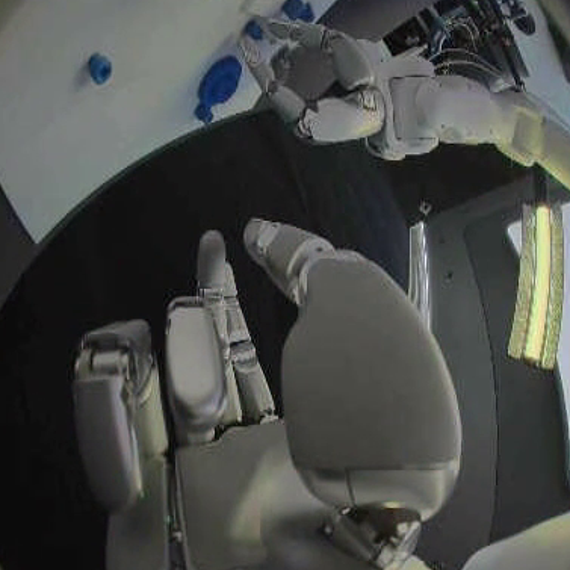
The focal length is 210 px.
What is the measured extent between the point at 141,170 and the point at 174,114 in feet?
0.238

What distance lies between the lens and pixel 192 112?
0.224 meters

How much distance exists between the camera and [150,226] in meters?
0.224

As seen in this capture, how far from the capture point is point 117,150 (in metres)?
0.155

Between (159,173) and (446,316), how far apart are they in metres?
2.586

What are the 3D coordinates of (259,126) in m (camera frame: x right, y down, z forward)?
(-0.056, -0.291, 0.411)

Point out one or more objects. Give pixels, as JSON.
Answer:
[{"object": "palm", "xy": [227, 496]}]

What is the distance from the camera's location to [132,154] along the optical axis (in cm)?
18.4

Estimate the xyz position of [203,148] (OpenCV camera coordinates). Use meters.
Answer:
(-0.131, -0.180, 0.290)

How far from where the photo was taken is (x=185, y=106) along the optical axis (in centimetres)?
20.0

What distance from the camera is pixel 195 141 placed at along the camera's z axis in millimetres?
277

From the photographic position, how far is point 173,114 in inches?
7.62

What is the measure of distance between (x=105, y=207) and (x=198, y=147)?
0.164 metres

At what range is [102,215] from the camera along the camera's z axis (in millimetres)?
176
